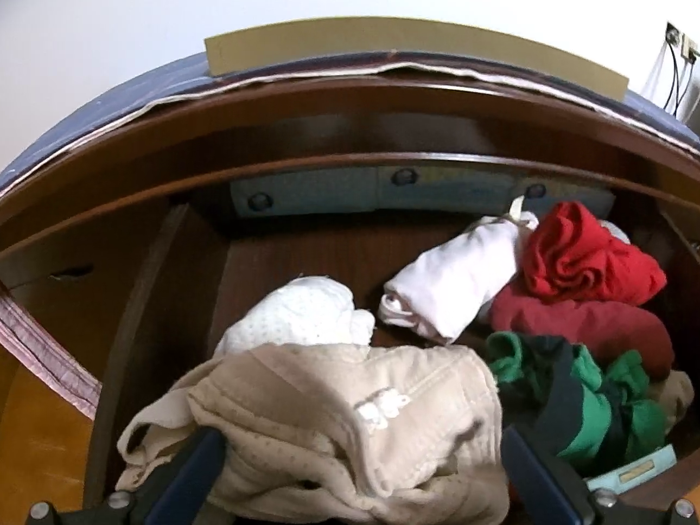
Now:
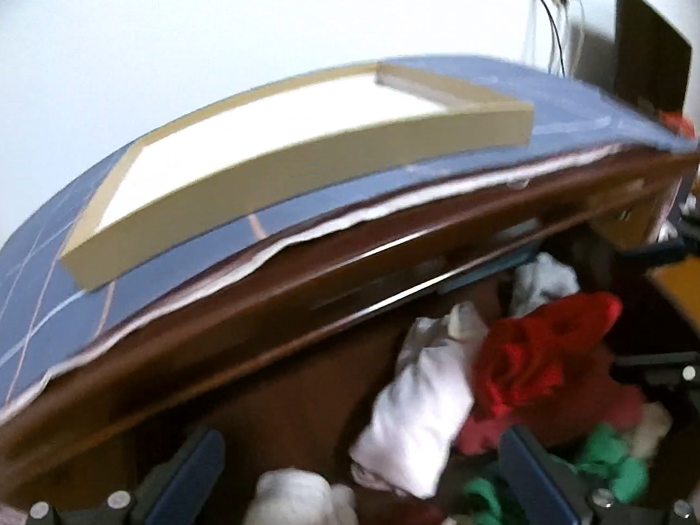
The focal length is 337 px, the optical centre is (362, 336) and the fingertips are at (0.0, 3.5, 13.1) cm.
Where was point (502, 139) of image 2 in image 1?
[596, 86]
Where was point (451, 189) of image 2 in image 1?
[548, 90]
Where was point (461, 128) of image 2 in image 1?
[566, 61]
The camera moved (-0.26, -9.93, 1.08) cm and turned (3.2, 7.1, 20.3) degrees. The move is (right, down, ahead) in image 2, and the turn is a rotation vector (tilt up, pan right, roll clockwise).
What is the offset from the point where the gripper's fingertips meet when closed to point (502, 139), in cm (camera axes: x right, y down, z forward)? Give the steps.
Same point in image 1: (596, 86)
Lens distortion: too large to triangulate
Estimated depth ~ 14.5 cm
Right of the camera ~ 7.4 cm
Down from the camera ~ -10.5 cm
Offset = (right, down, depth) - fingertips = (7.4, -10.5, 14.5) - (0.0, 3.5, 13.1) = (7.4, -14.0, 1.4) cm
Between the fingers? no
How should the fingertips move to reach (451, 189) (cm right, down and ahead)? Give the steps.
Same point in image 1: (548, 90)
Lens distortion: too large to triangulate
Estimated depth ~ 13.1 cm
Right of the camera ~ 3.8 cm
Down from the camera ~ -6.3 cm
Offset = (right, down, depth) - fingertips = (3.8, -6.3, 13.1) - (0.0, 3.5, 13.1) = (3.8, -9.8, 0.0) cm
Between the fingers? no
